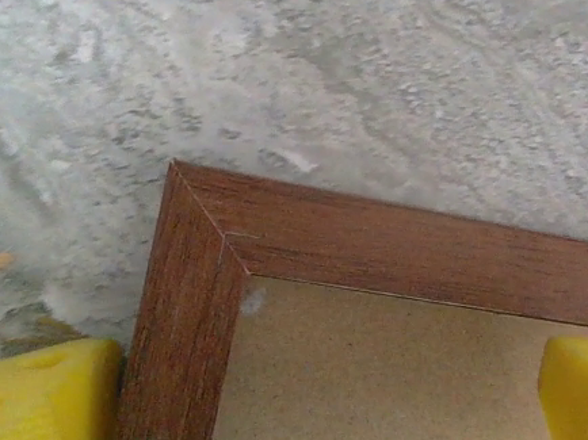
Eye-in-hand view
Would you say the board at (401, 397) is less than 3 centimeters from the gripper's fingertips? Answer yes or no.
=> yes
